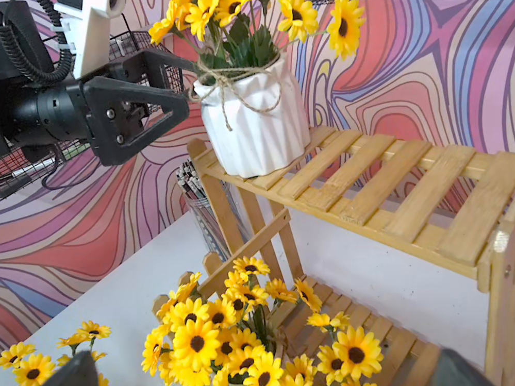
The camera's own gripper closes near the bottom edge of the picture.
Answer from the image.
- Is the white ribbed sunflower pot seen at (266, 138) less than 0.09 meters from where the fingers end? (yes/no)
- No.
